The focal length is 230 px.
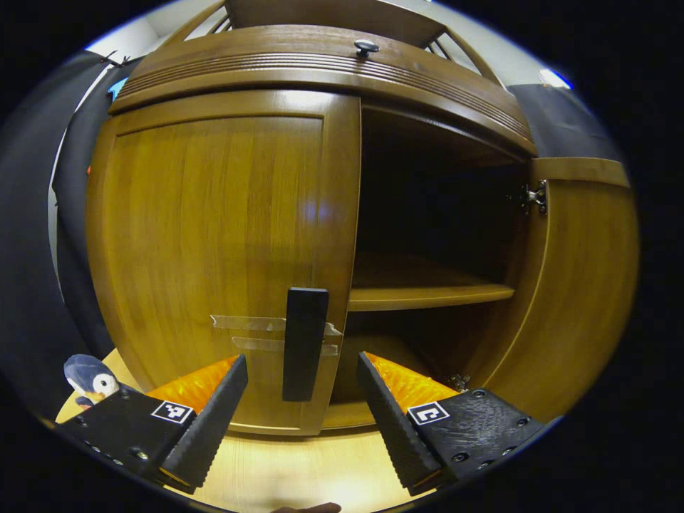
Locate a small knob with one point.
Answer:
(366, 47)

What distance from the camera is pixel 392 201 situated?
516 millimetres

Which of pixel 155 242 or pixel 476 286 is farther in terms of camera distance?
pixel 476 286

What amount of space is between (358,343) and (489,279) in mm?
376

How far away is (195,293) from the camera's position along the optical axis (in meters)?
0.165

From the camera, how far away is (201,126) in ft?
0.421

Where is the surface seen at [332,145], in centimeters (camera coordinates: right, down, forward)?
(-0.5, -10.0, 16.2)

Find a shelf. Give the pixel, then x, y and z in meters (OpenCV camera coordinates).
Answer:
[426,296], at (0.092, 0.048, 0.232)

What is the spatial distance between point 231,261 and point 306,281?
0.065 metres

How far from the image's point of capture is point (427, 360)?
0.454m

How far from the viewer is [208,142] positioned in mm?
135

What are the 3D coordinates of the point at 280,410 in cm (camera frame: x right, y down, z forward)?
(-7.1, 22.8, 22.5)

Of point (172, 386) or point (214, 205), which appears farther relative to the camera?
point (214, 205)

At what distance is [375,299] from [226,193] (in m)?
0.169

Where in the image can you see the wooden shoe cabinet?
[319, 68]

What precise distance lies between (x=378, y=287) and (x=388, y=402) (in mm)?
173

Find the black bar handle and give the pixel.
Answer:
(305, 320)

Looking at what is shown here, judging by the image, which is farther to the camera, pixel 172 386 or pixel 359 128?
pixel 359 128

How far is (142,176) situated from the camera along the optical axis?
0.407ft

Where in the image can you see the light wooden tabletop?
(298, 470)

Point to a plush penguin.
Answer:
(90,377)

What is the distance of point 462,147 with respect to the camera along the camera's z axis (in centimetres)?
23.0

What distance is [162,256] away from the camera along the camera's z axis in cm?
14.8
